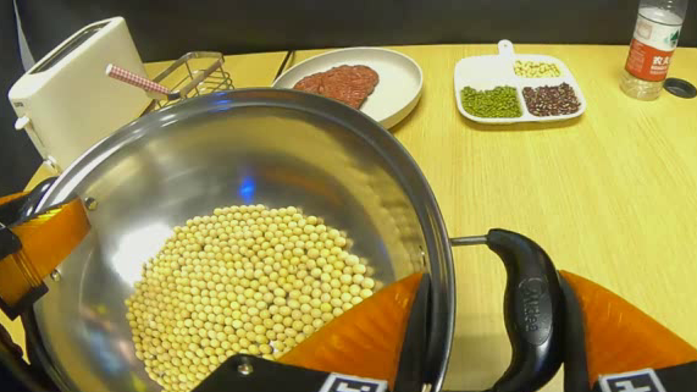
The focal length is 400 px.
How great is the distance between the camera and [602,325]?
8.9 cm

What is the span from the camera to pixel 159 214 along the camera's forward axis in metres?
0.269

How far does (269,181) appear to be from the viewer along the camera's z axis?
0.264 meters

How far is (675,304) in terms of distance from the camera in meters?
0.223

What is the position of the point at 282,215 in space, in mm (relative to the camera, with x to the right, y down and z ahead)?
(-44, 16, 258)

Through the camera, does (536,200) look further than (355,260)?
Yes

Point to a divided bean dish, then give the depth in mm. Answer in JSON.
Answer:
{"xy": [516, 89], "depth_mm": 442}

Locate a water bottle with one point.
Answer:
[658, 27]

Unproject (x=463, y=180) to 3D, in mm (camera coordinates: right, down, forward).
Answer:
(114, -17, 380)

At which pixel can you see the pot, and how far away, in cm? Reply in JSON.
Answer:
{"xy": [225, 169], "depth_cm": 27.0}

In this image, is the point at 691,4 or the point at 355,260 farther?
the point at 691,4

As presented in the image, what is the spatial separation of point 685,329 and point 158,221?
40.0 cm

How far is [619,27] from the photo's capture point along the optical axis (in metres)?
0.465

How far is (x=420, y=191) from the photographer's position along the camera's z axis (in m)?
0.157

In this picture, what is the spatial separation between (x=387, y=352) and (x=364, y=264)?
0.123 metres

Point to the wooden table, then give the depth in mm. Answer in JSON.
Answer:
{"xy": [676, 205], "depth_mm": 280}

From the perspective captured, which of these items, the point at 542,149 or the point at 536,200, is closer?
the point at 536,200

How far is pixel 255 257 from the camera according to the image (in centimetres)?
24.1

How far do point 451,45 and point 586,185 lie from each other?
0.381m

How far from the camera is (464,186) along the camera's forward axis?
1.230ft

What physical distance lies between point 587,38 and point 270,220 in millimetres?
585
